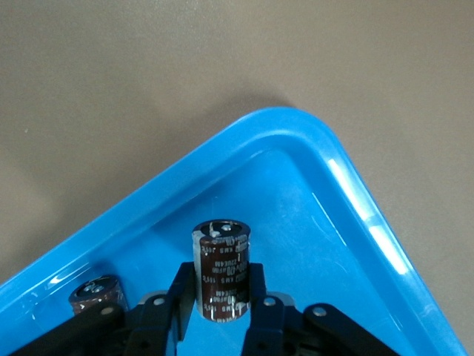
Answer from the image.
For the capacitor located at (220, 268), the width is 2.7cm.
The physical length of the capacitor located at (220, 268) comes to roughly 5.2cm.
